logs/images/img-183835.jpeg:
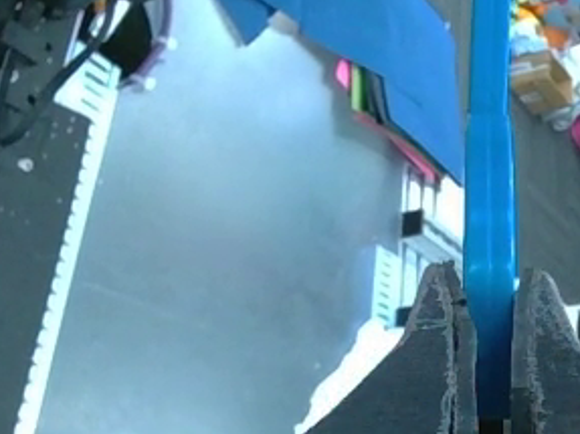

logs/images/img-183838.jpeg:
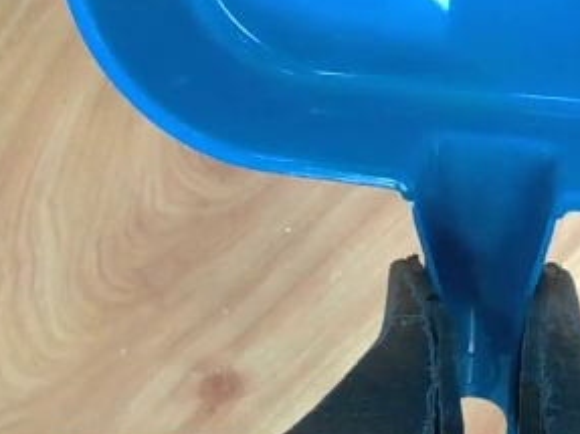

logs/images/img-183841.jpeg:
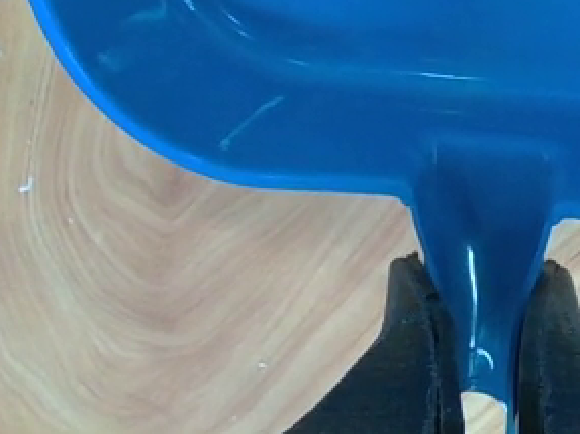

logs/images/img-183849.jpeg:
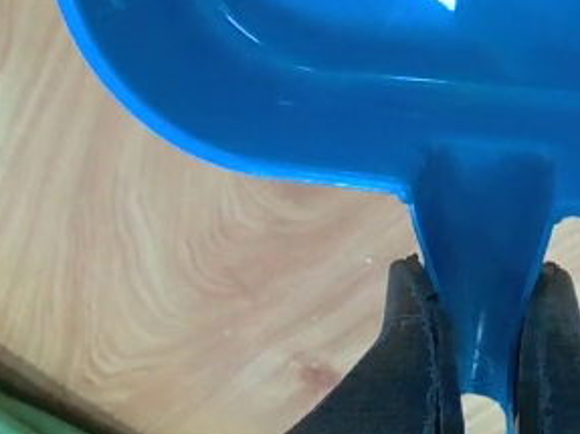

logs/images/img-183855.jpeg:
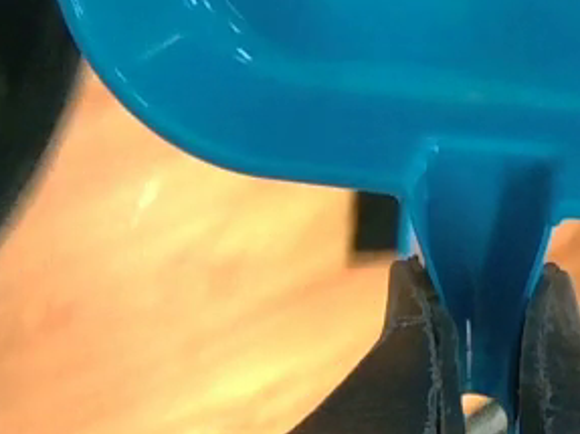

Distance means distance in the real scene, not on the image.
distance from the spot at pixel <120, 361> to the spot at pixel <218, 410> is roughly 2.4 in
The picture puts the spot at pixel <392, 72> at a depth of 5.1 in.
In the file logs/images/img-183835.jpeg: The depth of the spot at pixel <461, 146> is 40.9 in.
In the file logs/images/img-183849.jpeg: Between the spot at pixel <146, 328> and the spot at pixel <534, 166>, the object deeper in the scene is the spot at pixel <146, 328>.
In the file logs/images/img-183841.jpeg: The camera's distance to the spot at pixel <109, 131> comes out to 7.2 in.
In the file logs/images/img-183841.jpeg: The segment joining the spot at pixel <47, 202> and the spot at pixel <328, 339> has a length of 2.8 in.
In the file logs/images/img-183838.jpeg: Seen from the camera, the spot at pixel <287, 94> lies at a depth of 5.5 in.
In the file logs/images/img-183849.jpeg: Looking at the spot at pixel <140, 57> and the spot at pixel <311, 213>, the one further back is the spot at pixel <311, 213>.
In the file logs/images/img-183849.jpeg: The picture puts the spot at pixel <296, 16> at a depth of 5.4 in.
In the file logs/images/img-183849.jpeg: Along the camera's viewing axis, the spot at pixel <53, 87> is 10.3 in out.
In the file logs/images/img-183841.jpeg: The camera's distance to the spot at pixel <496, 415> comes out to 3.3 in.
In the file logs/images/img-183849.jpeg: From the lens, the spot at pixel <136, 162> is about 10.4 in away.
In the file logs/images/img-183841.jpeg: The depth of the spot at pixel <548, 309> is 4.4 in.
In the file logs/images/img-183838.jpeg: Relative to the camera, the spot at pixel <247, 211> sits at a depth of 11.0 in.
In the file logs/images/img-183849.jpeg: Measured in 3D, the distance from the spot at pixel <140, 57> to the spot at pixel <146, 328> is 7.8 in.
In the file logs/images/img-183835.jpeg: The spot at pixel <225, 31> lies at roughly 29.9 in from the camera.
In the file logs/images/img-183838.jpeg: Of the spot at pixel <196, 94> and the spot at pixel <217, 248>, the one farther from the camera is the spot at pixel <217, 248>.
